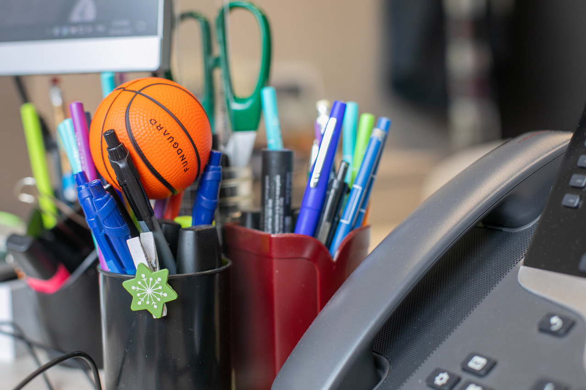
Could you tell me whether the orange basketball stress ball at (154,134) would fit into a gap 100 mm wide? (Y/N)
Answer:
Y
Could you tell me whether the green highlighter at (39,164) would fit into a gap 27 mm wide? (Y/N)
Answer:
Y
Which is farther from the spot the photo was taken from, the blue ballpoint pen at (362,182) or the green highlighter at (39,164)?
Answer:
It's the green highlighter.
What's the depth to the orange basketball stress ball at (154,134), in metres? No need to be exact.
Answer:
I'd estimate 0.33 m.
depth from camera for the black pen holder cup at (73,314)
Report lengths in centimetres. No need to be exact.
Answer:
Estimated at 44 cm.
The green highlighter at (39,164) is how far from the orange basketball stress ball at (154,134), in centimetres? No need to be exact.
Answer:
I get 19 cm.
